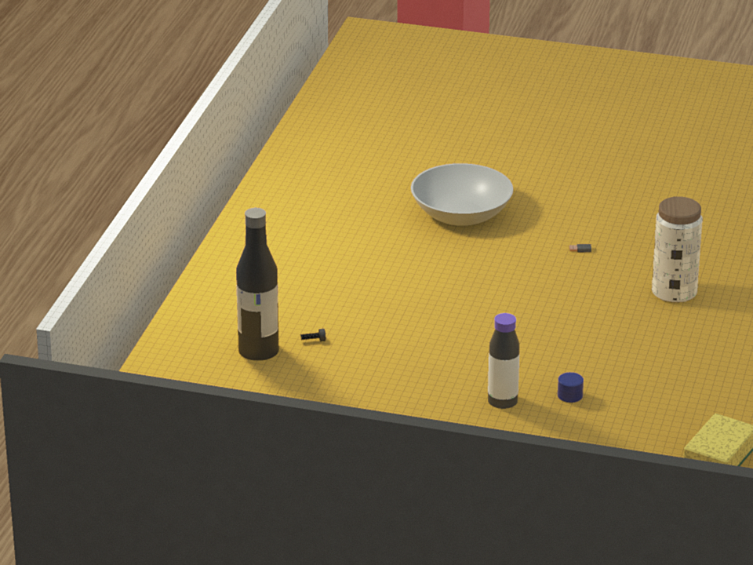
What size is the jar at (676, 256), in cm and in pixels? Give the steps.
Physical span ≈ 16.1 cm
Endpoints: (673, 302), (680, 197)
Span in pixels = √((680 − 673)² + (302 − 197)²) = 105 px
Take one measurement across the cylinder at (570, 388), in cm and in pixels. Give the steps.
Physical span ≈ 4.3 cm
Endpoints: (570, 372), (570, 402)
Span in pixels = 402 − 372 = 30 px
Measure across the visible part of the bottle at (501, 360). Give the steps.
Physical span ≈ 4.2 cm
Endpoints: (488, 360), (518, 361)
Span in pixels = √((518 − 488)² + (361 − 360)²) = 30 px
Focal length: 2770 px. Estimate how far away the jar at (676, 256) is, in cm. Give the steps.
Distance from the camera = focal length × physical span ÷ span in pixels = 2770 × 16.1 ÷ 105 = 424.7 cm
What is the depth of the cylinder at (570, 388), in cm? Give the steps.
Distance from the camera = focal length × physical span ÷ span in pixels = 2770 × 4.3 ÷ 30 = 397.0 cm
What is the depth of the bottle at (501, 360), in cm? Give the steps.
Distance from the camera = focal length × physical span ÷ span in pixels = 2770 × 4.2 ÷ 30 = 387.8 cm
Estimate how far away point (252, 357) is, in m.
4.03
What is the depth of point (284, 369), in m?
4.01
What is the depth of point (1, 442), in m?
5.37
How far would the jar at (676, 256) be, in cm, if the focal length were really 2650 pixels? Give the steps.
Distance from the camera = focal length × physical span ÷ span in pixels = 2650 × 16.1 ÷ 105 = 406.3 cm
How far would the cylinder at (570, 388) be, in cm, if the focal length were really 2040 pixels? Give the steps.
Distance from the camera = focal length × physical span ÷ span in pixels = 2040 × 4.3 ÷ 30 = 292.4 cm
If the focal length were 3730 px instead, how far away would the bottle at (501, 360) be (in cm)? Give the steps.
Distance from the camera = focal length × physical span ÷ span in pixels = 3730 × 4.2 ÷ 30 = 522.2 cm
